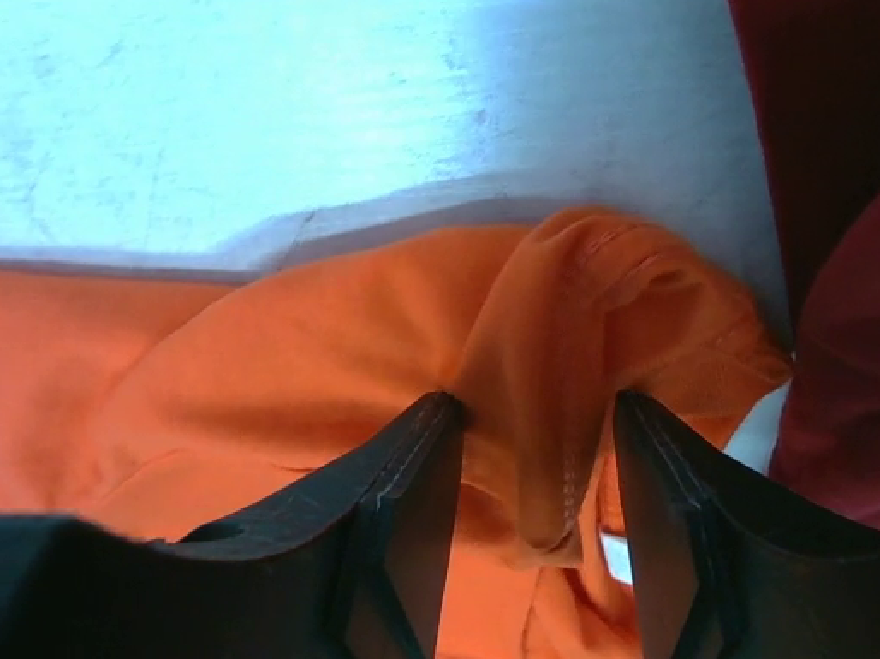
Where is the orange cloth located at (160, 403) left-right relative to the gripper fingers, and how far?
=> Roughly 85 mm left.
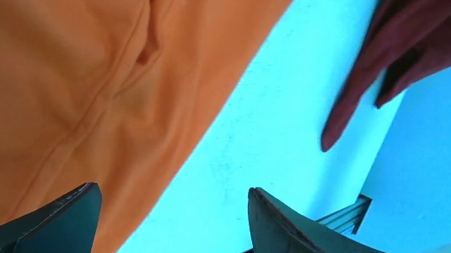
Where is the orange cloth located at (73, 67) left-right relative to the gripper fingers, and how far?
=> Roughly 51 mm left.
